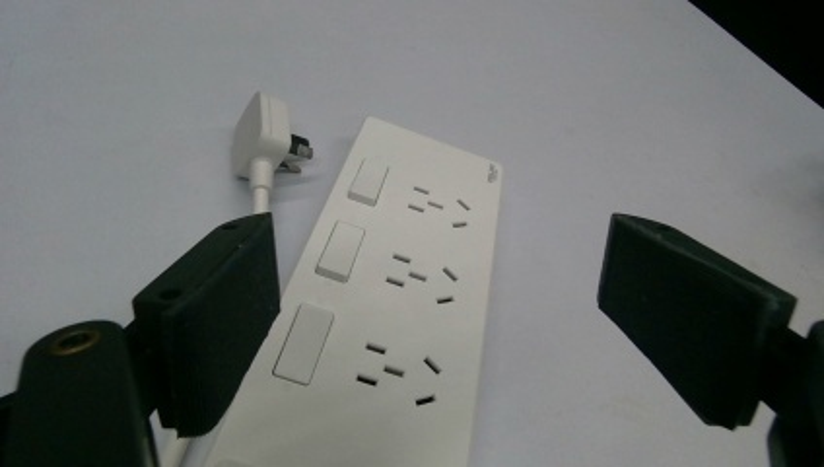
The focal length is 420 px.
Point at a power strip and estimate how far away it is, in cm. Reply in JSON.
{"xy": [358, 392], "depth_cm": 15.4}
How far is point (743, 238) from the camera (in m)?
0.31
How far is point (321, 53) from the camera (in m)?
0.30
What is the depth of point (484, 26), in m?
0.39
